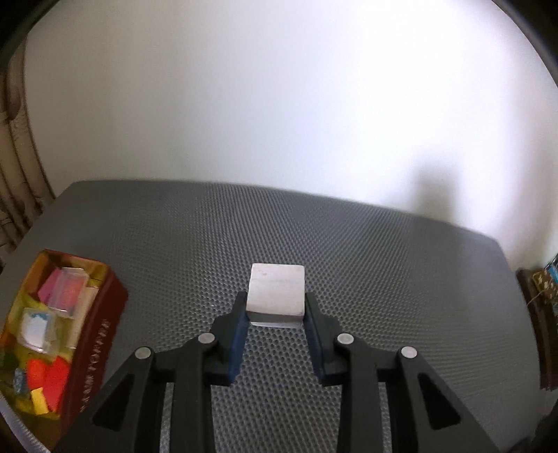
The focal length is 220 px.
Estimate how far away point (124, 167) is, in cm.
41.5
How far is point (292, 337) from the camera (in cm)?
20.3
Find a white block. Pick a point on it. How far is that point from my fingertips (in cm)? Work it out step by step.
Where the fingertips would meet: pixel (278, 299), depth ≈ 12.9 cm
White block: pixel (276, 290), depth ≈ 11.7 cm
Ahead = object depth − fingertip depth = 11.7 − 12.9 = -1.2 cm
Right of the fingertips ≈ -0.1 cm
Down from the fingertips ≈ -0.9 cm
Total distance = √(ahead² + right² + down²) = √((-1.2)² + (-0.1)² + (-0.9)²) = 1.5 cm
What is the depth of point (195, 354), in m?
0.066
